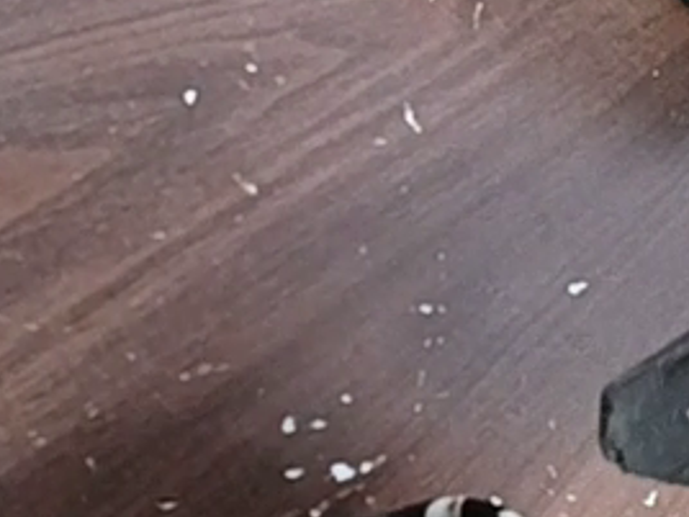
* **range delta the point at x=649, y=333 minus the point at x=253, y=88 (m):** 0.054
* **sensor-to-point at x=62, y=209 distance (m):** 0.166
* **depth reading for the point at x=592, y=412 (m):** 0.232
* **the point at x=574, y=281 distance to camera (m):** 0.248
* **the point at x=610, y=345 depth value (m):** 0.247
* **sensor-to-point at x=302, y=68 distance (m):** 0.219
